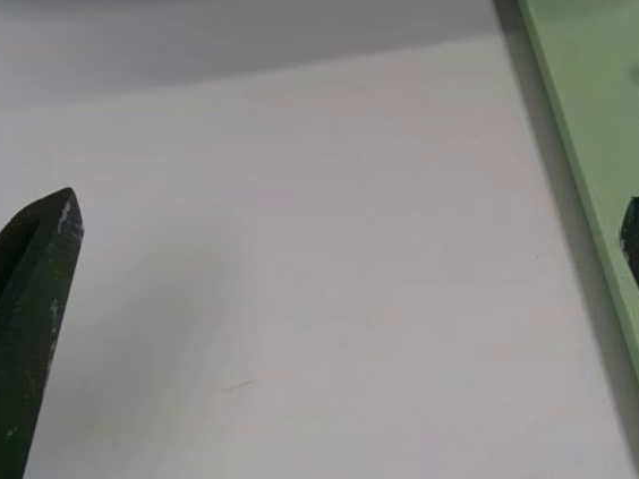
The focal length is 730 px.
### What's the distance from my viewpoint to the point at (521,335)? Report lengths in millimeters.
285 millimeters

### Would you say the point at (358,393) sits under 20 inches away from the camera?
Yep

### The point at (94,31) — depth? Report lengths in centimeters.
31.6 centimeters

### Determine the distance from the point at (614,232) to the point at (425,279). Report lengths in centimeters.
7.9 centimeters

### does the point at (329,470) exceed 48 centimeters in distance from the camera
Nope

